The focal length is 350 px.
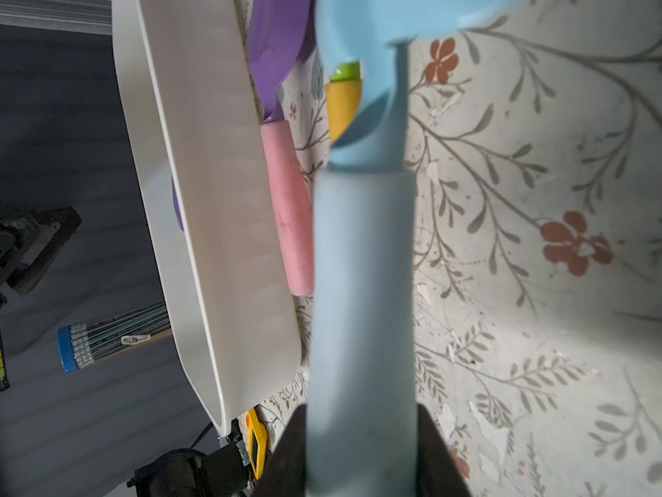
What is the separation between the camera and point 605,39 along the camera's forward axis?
0.263 ft

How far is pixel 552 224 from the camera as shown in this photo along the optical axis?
0.335 ft

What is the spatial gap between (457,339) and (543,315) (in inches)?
1.68

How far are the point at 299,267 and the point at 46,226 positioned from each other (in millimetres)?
232

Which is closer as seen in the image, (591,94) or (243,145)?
(591,94)

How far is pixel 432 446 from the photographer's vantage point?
76 mm

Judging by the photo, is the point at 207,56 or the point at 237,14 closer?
the point at 207,56

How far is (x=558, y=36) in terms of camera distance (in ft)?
0.291

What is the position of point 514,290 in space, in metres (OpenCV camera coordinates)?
(0.066, 0.014, 0.119)

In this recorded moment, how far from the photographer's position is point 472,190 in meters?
0.125

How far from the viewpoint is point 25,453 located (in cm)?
67.5

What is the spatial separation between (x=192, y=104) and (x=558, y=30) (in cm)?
21.2

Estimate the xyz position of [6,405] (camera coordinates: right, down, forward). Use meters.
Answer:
(-0.545, 0.246, 0.660)

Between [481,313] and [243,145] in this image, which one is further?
[243,145]

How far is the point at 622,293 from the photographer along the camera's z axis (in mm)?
90

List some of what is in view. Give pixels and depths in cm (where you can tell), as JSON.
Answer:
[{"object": "white storage box", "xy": [207, 166], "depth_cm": 23.6}, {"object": "light blue shovel", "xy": [362, 272]}]

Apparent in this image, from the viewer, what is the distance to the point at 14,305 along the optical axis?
66.3cm

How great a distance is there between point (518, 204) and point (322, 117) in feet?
0.418
